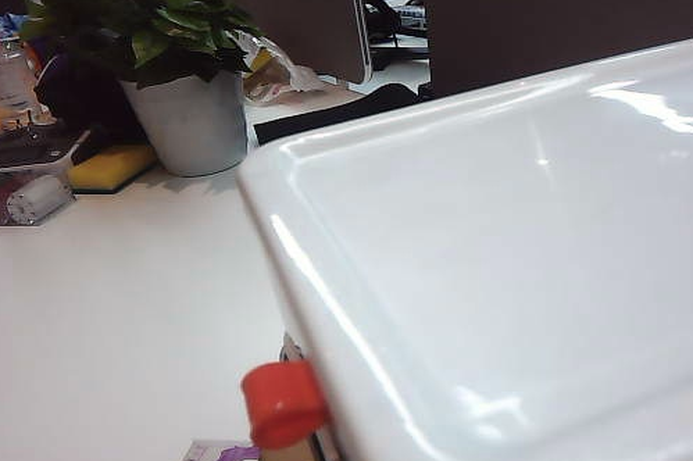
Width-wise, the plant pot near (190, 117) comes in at 12.7 cm.
